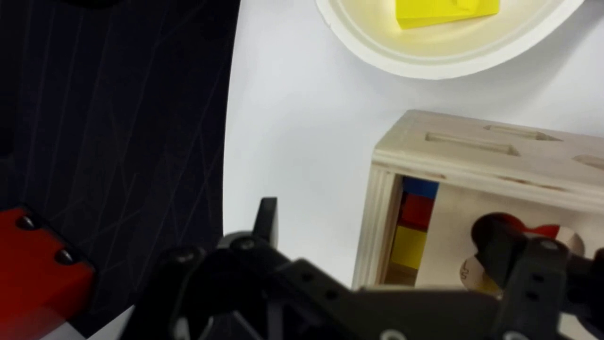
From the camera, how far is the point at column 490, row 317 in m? 0.08 m.
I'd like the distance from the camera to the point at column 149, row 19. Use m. 1.17 m.
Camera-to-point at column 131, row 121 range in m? 1.32 m.
